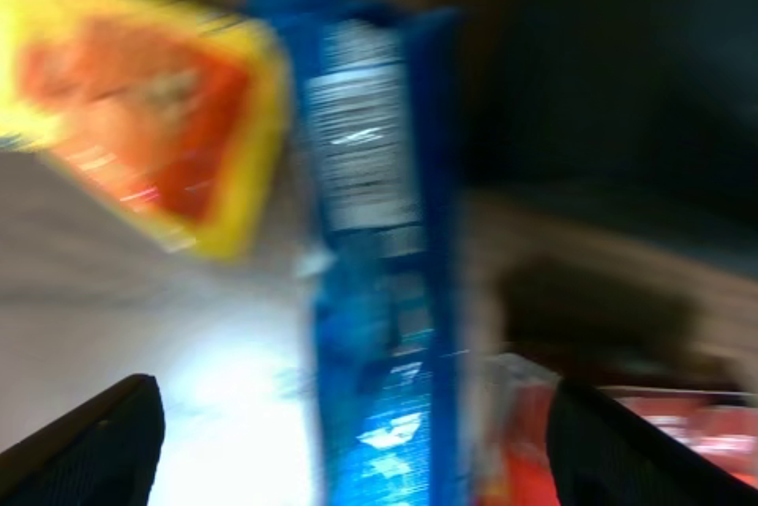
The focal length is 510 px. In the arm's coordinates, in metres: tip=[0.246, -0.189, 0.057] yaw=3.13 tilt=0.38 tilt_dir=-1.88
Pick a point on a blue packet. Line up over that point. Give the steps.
Blue packet: pixel (370, 52)
Going straight down, the gripper lands at: (330, 337)
Gap right in the image ≈ 0.008 m
Gap up in the image ≈ 0.070 m
Image right, in the arm's axes = (cos(yaw), sin(yaw)) = (cos(3.13), sin(3.13)) = (-1.000, 0.012)
Image up, in the arm's axes = (-sin(yaw), cos(yaw)) = (-0.012, -1.000)
Move = gap right × image right + gap up × image up = 0.008 × (-1.000, 0.012) + 0.070 × (-0.012, -1.000) = (-0.009, -0.070) m
New position = tip + move = (0.246, -0.189) + (-0.009, -0.070) = (0.237, -0.259) m
Distance to move = √((-0.009)² + (-0.070)²) = 0.071 m
Lined up to begin with (within 0.02 m)? 0.071 ≥ 0.02, so no
